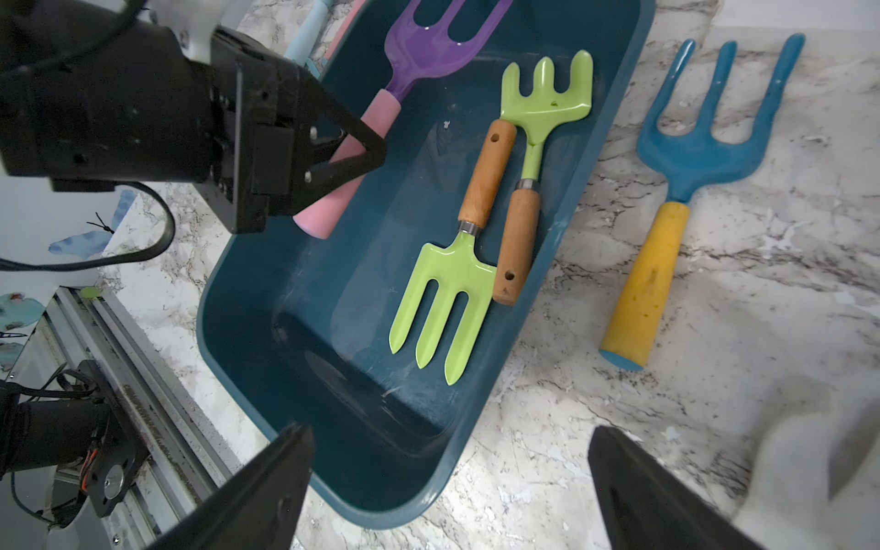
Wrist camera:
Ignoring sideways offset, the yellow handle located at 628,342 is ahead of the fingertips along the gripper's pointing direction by 8 cm.
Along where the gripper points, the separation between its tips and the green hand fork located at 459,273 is 15 cm.
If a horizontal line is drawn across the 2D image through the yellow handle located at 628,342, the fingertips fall below it.
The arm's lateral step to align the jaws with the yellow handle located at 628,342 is 11 cm to the right.
